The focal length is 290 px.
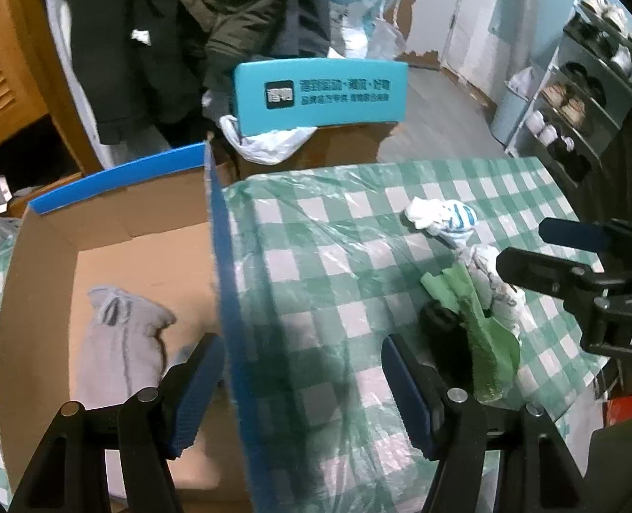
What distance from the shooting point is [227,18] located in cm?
34.5

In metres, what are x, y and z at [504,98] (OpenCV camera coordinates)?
(0.895, -0.743, 0.991)

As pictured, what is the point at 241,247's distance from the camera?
0.976 ft

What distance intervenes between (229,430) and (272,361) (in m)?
0.077

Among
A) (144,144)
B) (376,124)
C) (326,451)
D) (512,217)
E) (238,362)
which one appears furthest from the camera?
(144,144)

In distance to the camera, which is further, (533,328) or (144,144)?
(144,144)

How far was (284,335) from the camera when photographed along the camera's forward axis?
25.4 centimetres

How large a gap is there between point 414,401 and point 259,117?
1.621 feet

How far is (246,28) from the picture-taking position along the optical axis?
34.4cm

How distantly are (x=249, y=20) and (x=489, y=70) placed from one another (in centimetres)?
158.7

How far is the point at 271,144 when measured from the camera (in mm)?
485

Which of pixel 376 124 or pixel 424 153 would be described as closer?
pixel 376 124

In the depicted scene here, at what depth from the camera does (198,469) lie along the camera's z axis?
19.0 cm

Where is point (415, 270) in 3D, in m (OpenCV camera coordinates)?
(0.116, 0.016, 0.322)

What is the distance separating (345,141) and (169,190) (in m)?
0.428

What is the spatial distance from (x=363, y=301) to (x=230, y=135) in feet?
1.244

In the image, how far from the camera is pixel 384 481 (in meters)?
0.193

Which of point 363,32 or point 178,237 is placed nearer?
point 178,237

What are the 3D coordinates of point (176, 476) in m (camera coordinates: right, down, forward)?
(-0.124, 0.201, 0.183)

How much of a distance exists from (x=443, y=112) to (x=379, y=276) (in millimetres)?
1281

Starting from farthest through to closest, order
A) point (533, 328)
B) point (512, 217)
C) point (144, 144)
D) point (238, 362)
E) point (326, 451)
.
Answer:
point (144, 144) > point (512, 217) > point (533, 328) > point (326, 451) > point (238, 362)

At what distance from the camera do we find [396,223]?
34.7cm

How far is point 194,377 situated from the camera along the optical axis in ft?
0.263
